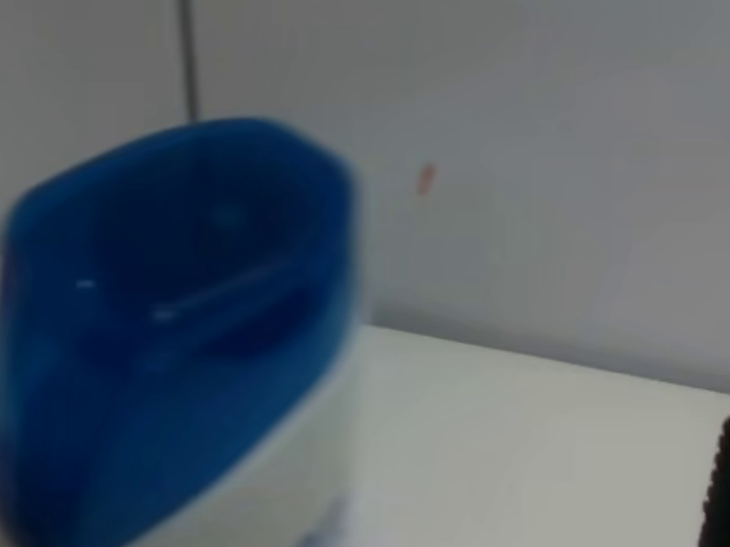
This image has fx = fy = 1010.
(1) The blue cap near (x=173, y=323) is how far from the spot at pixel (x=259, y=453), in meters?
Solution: 0.056 m
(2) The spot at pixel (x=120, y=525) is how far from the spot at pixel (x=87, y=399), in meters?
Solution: 0.049 m
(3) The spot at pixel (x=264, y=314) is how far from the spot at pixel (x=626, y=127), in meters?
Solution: 0.132 m
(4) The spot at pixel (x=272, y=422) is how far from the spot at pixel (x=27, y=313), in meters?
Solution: 0.098 m
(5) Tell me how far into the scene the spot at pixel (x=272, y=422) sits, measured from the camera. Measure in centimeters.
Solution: 32.0 cm
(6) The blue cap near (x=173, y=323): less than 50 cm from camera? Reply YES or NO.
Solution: YES
